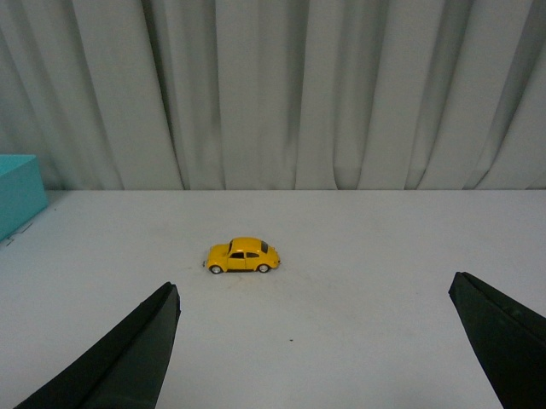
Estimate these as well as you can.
Operator: How far does the camera sit from pixel (284, 171) (centimeters)? Answer in a sentence.
Robot: The depth of pixel (284, 171) is 62.2cm.
Operator: Which has the larger distance to the camera, pixel (283, 131) or pixel (264, 365)? Answer in a sentence.
Robot: Of pixel (283, 131) and pixel (264, 365), the more remote from the camera is pixel (283, 131).
Operator: Report the point-to-point distance between pixel (519, 167) and pixel (284, 171). Use centimeters. Answer in a sentence.
Robot: A string stretched from pixel (519, 167) to pixel (284, 171) would measure 43.1cm.
Operator: How far from the camera would you say pixel (31, 122) is (centimeters)? Answer in a sentence.
Robot: Measured from the camera, pixel (31, 122) is 57.9cm away.
